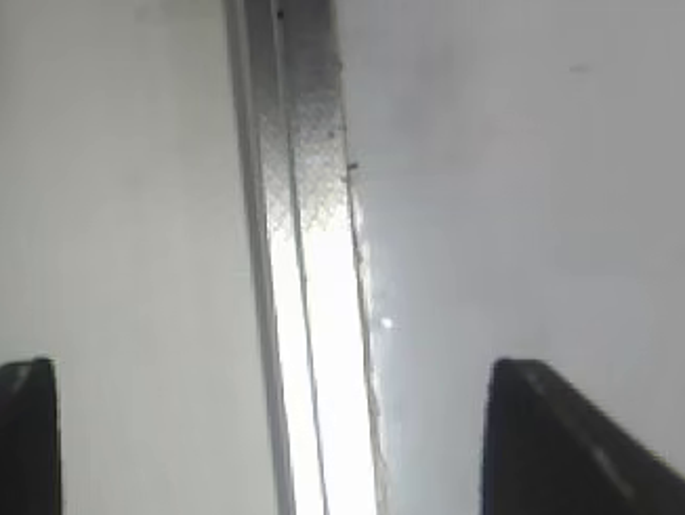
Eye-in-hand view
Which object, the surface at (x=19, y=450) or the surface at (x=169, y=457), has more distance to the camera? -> surface at (x=169, y=457)
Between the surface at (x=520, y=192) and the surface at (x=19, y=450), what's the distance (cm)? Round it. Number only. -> 12
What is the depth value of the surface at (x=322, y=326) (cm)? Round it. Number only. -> 20
